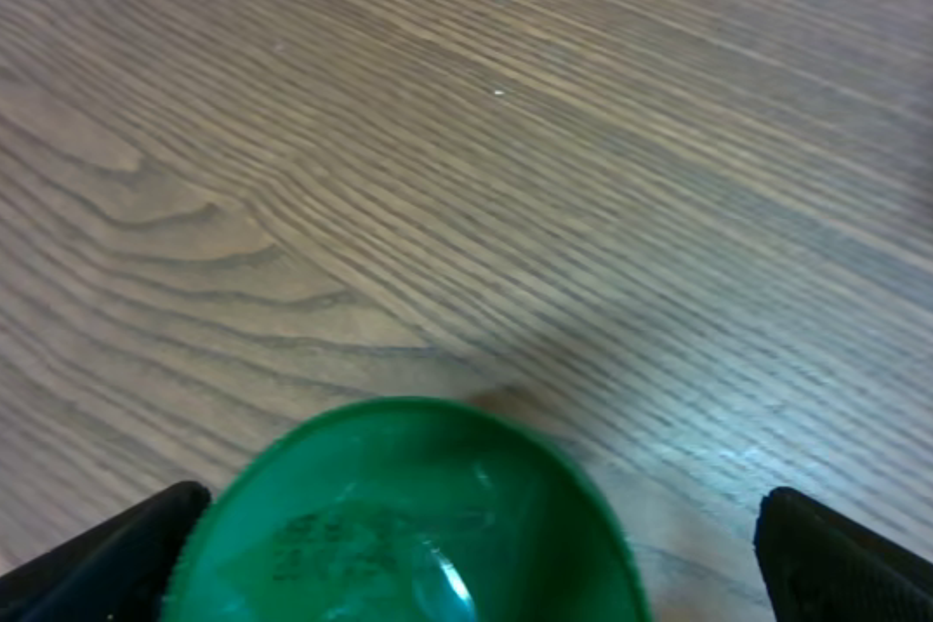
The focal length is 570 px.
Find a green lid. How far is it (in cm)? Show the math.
Location: (409, 516)
Opposite edges: (209, 509), (608, 509)
Size in pixels = 608 - 209 = 399 px
Physical size ~ 5.4 cm
Distance from the camera = focal length * physical size / size in pixels = 570 * 5.4 / 399 = 7.7 cm
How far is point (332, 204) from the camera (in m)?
0.189
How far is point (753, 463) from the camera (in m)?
0.149
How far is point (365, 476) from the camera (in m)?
0.078
